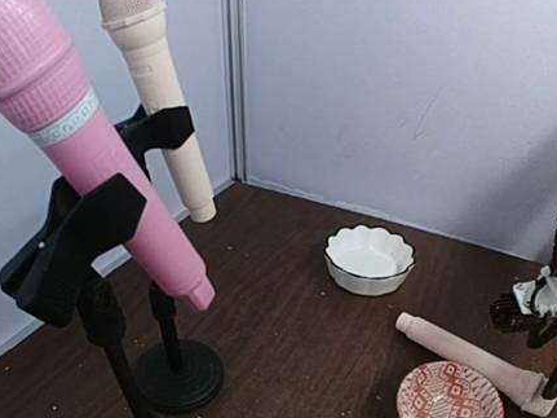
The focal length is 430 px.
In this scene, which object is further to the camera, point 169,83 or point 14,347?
point 14,347

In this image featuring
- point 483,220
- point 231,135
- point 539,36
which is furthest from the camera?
point 231,135

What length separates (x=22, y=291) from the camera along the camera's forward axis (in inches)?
6.75

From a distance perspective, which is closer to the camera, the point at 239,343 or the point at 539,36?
the point at 239,343

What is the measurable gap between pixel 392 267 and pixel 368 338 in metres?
0.156

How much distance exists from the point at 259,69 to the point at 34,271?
30.35 inches

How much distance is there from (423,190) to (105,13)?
68.5 centimetres

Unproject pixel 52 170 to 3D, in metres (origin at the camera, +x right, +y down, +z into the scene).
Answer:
(-0.322, -0.058, 0.562)

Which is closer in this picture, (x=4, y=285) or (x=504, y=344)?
(x=4, y=285)

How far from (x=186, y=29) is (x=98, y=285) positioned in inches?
25.74

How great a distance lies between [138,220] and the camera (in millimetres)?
206

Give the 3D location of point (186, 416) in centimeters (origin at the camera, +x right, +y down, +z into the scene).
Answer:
(-10.1, 23.1, 44.1)

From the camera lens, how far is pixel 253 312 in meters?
0.595

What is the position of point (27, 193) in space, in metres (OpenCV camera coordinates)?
(-0.344, -0.024, 0.530)

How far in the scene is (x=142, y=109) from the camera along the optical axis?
1.091ft

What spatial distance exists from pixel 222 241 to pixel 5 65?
2.048ft

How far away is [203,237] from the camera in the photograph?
2.494 ft

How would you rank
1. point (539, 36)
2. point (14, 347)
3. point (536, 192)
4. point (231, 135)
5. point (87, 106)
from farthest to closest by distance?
1. point (231, 135)
2. point (536, 192)
3. point (539, 36)
4. point (14, 347)
5. point (87, 106)

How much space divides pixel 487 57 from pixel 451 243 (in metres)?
0.332

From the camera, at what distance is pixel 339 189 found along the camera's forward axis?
908 mm

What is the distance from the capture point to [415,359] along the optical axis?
1.692ft

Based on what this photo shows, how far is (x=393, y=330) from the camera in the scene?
0.561m

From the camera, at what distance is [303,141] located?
2.958 feet
